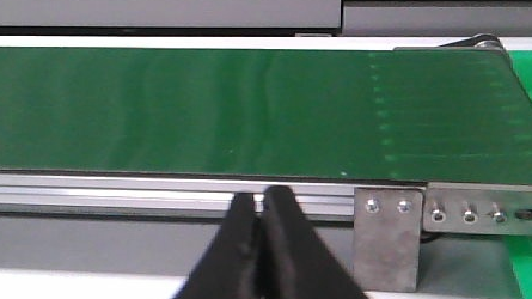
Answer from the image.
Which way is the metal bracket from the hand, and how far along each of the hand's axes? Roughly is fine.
Right 7 centimetres, then down 12 centimetres, then forward 16 centimetres
